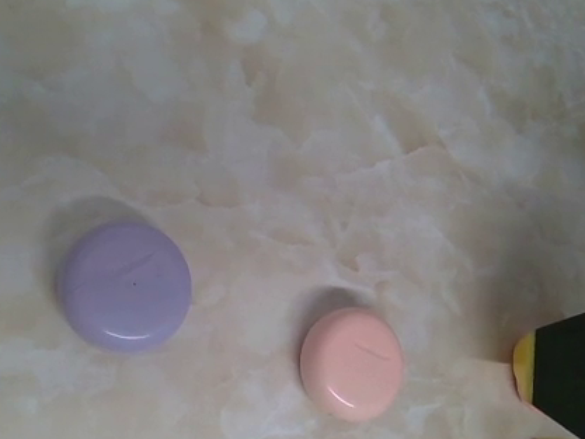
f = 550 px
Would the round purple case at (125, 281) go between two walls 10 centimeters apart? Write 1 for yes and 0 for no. 1
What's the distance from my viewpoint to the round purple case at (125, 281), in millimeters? 198 millimeters.
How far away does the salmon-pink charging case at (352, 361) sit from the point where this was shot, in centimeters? 23.5 centimeters.
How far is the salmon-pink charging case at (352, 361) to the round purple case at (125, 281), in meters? 0.103 meters.
